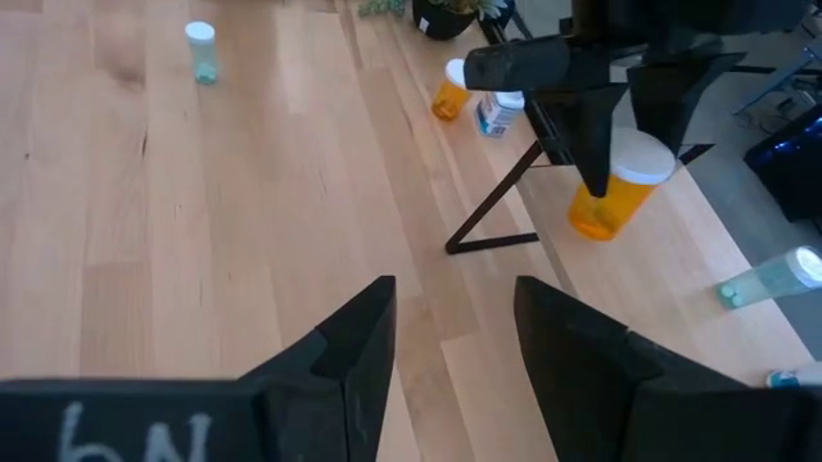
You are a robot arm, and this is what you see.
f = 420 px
If you guide a person facing the camera toward the orange bottle at (x=644, y=162) by clock directions, with 12 straight ahead, is it closer to 9 o'clock or 3 o'clock?
9 o'clock.
To push the orange bottle at (x=644, y=162) away from the white bottle at (x=812, y=372), which side of the orange bottle at (x=644, y=162) does my hand go on, left or right, from the camera's view?
Right.
If this photo were rotated 180 degrees, which would then sit nearer the bottom edge, the white bottle at (x=812, y=372) or the orange bottle at (x=644, y=162)?
The orange bottle.
If the camera were level and pointing due south, would the white bottle at (x=812, y=372) be toward the west or east?
West.
